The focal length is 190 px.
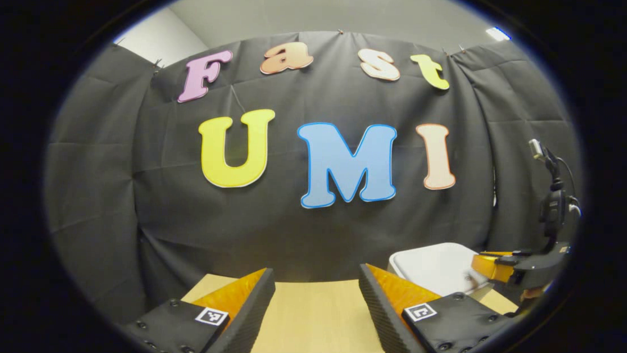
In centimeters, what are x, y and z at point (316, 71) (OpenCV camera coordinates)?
(1.4, -54.1, 70.4)

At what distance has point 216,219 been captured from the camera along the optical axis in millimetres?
680

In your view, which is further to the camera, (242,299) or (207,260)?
(207,260)

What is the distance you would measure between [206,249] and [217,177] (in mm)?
391

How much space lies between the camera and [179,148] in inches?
27.17

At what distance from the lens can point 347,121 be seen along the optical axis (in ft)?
2.29

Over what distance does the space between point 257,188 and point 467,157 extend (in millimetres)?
993

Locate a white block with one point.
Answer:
(432,266)

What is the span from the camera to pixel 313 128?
68.8 cm

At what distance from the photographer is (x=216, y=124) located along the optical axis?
693 millimetres

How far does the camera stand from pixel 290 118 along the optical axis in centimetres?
69.6

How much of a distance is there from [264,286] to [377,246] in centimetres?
69.1

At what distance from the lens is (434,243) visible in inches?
26.90

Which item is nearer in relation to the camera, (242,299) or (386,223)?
(242,299)

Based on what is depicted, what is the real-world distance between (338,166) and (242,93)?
56.1cm

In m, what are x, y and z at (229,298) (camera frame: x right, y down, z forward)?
(-0.051, 0.082, 0.077)

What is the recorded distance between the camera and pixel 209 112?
698mm
